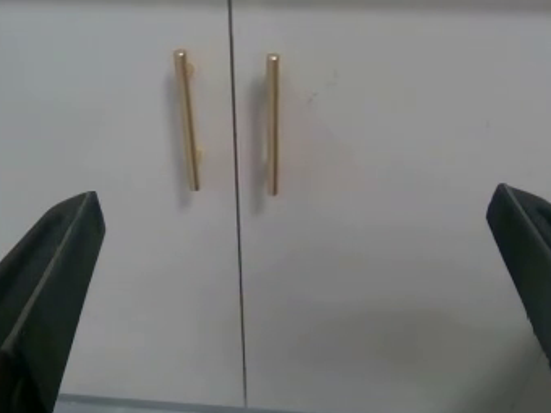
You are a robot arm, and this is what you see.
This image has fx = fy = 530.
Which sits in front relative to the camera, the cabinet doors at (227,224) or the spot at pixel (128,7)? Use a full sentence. Depth-wise, of the cabinet doors at (227,224) and the spot at pixel (128,7), the nearer is the spot at pixel (128,7).
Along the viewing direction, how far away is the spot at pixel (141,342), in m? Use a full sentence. The spot at pixel (141,342) appears at a camera distance of 0.73 m.
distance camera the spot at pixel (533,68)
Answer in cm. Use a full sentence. From the lens, the spot at pixel (533,68) is about 46 cm away.
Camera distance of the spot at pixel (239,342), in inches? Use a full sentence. The spot at pixel (239,342) lies at roughly 28 in from the camera.
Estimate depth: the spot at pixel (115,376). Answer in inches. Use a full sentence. In camera coordinates, the spot at pixel (115,376) has a depth of 31 in.
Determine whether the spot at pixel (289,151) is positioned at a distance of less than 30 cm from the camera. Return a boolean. False
